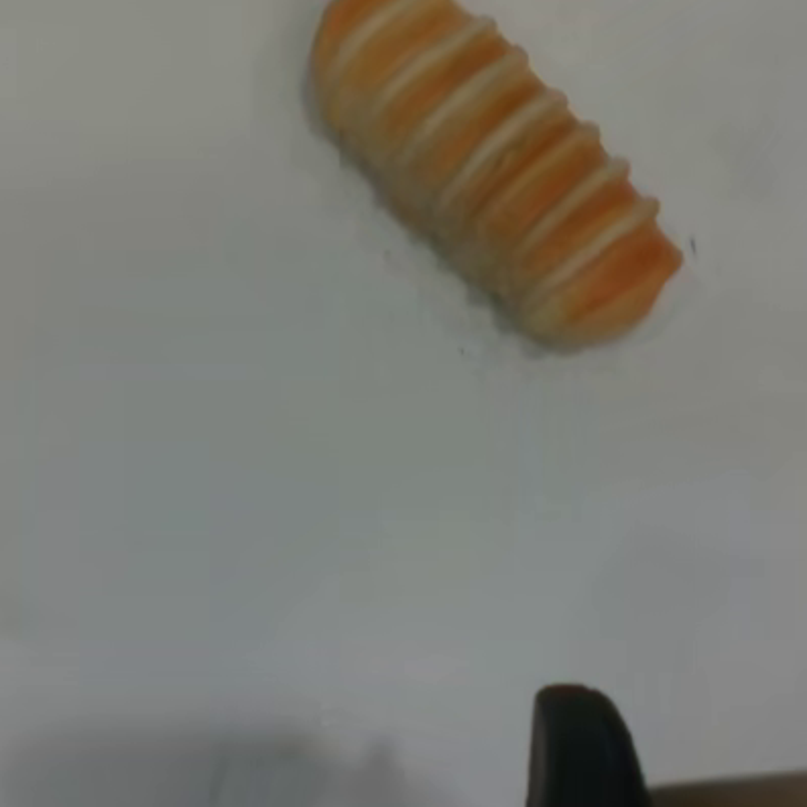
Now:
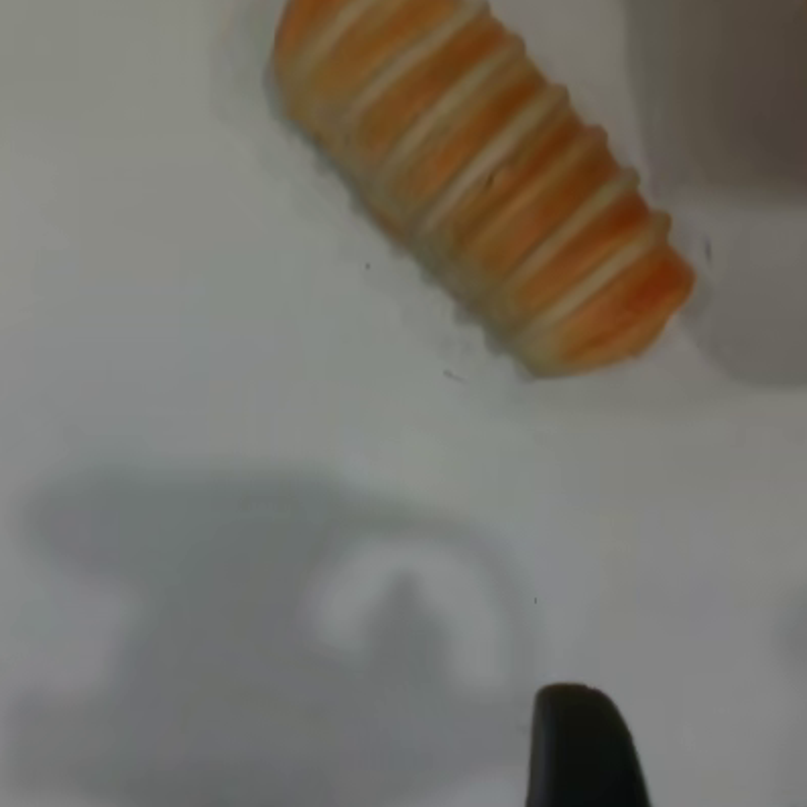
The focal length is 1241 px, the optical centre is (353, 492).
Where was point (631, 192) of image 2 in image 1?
[621, 177]
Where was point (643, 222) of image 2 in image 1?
[633, 203]
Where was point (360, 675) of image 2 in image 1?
[377, 621]
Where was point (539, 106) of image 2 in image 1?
[540, 103]
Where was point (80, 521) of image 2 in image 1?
[120, 470]
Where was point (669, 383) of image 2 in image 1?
[662, 363]
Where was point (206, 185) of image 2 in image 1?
[244, 180]
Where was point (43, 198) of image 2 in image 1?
[99, 186]
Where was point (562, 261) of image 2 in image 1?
[563, 229]
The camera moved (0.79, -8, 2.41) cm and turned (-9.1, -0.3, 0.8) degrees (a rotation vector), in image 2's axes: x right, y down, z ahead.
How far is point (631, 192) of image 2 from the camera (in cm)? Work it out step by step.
Match in image 1: (621, 177)
Lens distortion: small
Without the rotation = (621, 177) rotated by (9.1, 0.3, -0.8) degrees = (637, -48)
Disparity in y = -48 - 192 = -240 px
Pixels from centre = -48 - 492 = -540 px
Depth = (focal length * move down - pixels from centre * move ahead) / disparity = (1241 * (-8) - (-540) * 2.41) / (-240) = (-9928 - (-1301.4)) / (-240) = -8626.6 / (-240) = 35.9 cm
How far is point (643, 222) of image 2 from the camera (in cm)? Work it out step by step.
Match in image 1: (633, 203)
Lens distortion: small
Without the rotation = (633, 203) rotated by (9.1, 0.3, -0.8) degrees = (649, -19)
Disparity in y = -19 - 222 = -241 px
Pixels from centre = -19 - 492 = -511 px
Depth = (focal length * move down - pixels from centre * move ahead) / disparity = (1241 * (-8) - (-511) * 2.41) / (-241) = (-9928 - (-1231.51)) / (-241) = -8696.49 / (-241) = 36.1 cm
